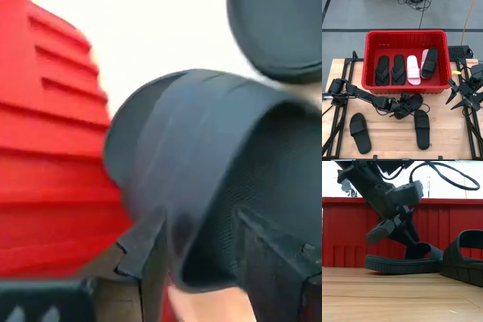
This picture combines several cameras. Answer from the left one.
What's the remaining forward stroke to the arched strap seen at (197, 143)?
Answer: About 2.9cm
